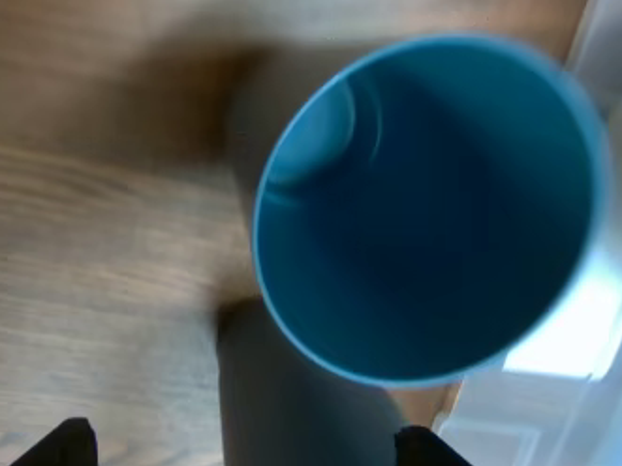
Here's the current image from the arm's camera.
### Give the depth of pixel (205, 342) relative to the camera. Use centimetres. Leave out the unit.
33.4

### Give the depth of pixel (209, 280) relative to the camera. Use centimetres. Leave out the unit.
32.2

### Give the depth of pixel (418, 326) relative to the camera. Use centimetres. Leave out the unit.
18.8

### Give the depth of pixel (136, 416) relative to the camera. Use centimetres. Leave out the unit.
33.9

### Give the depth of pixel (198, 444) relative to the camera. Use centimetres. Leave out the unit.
35.5

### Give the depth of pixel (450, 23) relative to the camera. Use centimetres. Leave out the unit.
30.7

